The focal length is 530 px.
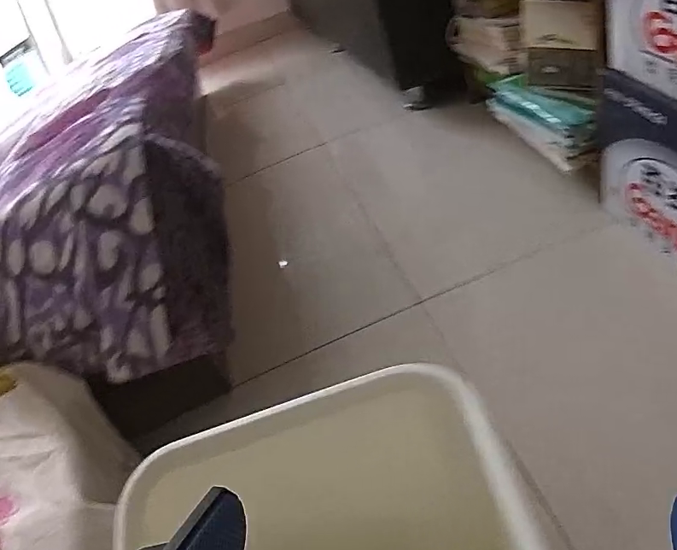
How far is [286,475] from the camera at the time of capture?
1.032 ft

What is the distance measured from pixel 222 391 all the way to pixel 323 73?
1.200 m

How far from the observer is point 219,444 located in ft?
0.974

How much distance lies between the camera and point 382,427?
30.1 cm

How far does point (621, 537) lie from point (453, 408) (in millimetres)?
285

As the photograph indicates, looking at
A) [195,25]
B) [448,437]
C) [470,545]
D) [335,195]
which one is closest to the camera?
[448,437]

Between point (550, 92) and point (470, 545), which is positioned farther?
point (550, 92)

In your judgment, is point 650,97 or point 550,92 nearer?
point 650,97

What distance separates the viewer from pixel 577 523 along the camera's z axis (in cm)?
42.0

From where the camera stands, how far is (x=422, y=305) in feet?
2.304

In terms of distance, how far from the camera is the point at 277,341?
2.431ft

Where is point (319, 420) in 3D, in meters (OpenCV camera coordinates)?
(-0.012, 0.082, 0.295)

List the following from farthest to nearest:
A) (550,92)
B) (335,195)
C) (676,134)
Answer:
(335,195)
(550,92)
(676,134)

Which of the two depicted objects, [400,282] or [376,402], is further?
[400,282]

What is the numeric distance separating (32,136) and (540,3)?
2.789 feet

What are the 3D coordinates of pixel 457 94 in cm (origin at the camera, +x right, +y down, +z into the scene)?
(26.1, -43.4, 117.9)

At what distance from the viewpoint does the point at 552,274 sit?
66.8 cm

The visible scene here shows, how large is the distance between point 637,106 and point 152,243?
0.572 meters

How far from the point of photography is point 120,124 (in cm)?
57.0

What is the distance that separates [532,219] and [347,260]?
29.3cm

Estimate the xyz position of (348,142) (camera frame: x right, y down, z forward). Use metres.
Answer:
(0.014, -0.293, 1.144)

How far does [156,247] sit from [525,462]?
1.434ft

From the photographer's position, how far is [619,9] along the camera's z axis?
0.517 meters
